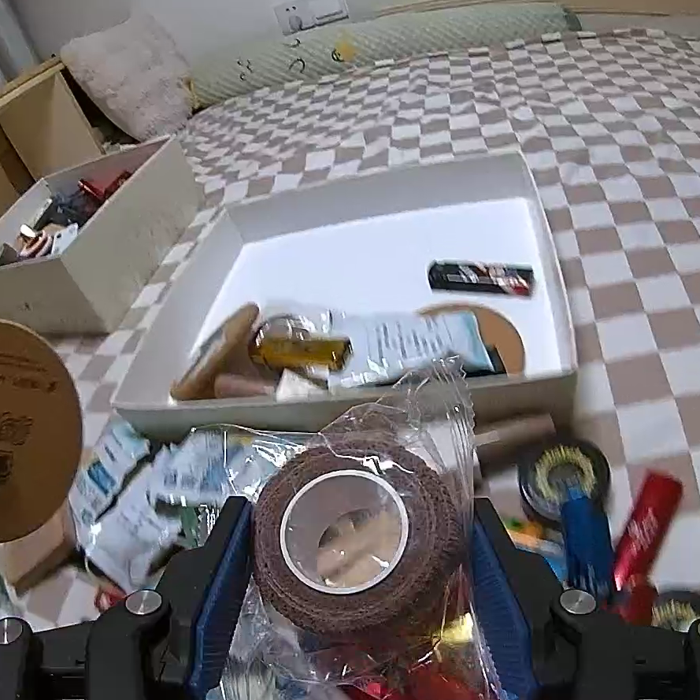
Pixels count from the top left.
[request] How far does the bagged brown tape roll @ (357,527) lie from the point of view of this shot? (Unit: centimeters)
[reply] Around 10.5 centimeters
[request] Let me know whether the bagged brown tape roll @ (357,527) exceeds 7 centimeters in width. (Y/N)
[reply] N
